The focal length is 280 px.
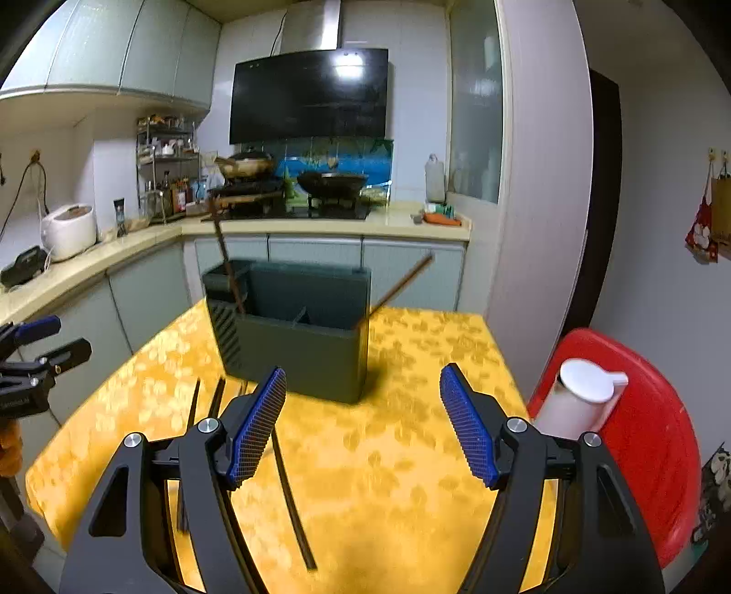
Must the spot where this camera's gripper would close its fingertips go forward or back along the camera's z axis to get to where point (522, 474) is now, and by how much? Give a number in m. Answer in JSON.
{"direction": "back", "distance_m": 0.077}

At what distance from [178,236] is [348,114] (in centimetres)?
98.0

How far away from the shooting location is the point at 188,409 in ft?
1.007

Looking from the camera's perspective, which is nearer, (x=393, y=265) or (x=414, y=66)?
(x=393, y=265)

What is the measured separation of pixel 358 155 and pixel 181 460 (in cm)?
154.3

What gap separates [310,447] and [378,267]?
32.15 inches

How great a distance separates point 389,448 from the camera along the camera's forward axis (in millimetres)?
286

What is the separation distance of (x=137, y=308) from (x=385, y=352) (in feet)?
3.089

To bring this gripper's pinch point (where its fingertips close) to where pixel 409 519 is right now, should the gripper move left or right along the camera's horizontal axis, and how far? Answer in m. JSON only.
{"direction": "right", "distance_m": 0.043}

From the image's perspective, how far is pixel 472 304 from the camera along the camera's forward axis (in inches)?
35.62

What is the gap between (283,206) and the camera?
1320 millimetres

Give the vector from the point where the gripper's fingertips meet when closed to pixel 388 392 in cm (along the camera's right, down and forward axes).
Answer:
(3.4, 9.2, 24.5)

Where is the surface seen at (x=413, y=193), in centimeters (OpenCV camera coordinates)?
(27.3, -57.5, 143.5)

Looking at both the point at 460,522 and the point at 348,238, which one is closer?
the point at 460,522

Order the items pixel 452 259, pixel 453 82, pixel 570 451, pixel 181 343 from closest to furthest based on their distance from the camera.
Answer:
pixel 570 451 < pixel 181 343 < pixel 452 259 < pixel 453 82

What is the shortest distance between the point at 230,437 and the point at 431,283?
3.378ft

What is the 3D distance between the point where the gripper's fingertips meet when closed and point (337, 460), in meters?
0.199

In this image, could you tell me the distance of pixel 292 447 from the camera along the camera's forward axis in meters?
0.281

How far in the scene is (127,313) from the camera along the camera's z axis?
74.3 centimetres

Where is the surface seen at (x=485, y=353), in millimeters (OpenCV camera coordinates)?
(216, 95, 455)

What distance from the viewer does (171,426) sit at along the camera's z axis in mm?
274

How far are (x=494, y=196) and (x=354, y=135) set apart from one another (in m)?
0.815

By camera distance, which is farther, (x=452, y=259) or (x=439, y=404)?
(x=452, y=259)

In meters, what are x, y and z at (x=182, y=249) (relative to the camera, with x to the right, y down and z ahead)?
(-0.808, -0.226, 1.064)

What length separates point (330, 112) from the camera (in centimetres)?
116.2

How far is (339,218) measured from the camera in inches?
40.97

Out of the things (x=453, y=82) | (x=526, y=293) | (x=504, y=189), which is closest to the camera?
(x=504, y=189)
